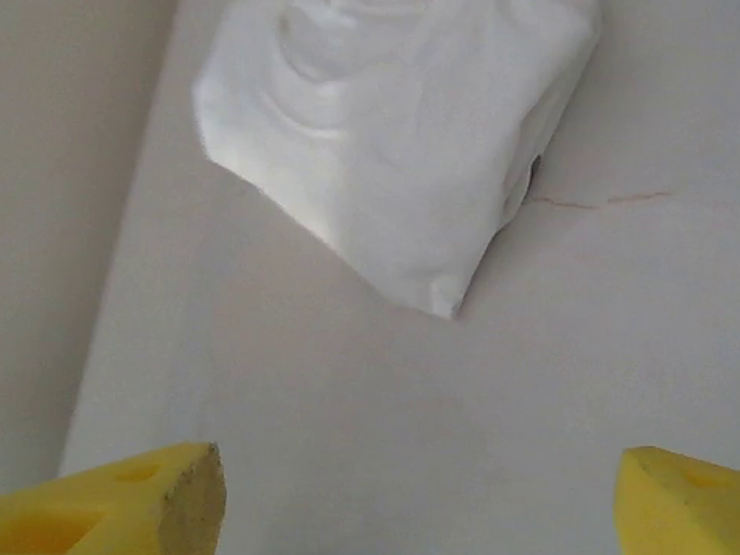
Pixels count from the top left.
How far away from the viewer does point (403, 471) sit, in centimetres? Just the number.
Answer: 31.3
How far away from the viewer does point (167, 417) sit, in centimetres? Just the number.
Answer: 46.8
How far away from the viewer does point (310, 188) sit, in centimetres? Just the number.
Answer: 32.3
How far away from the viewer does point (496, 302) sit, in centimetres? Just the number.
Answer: 28.9
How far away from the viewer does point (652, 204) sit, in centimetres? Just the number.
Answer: 24.4
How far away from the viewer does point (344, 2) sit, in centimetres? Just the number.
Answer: 30.2
